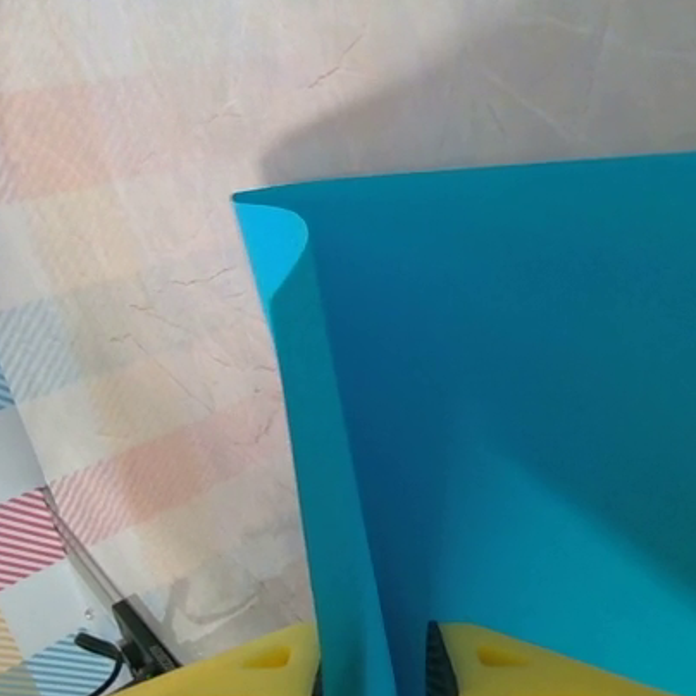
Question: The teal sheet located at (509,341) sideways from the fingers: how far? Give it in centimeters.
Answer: right by 1.8 centimeters

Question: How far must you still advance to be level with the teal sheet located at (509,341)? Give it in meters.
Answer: 0.025 meters

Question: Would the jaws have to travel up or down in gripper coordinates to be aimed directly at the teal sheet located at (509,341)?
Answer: up

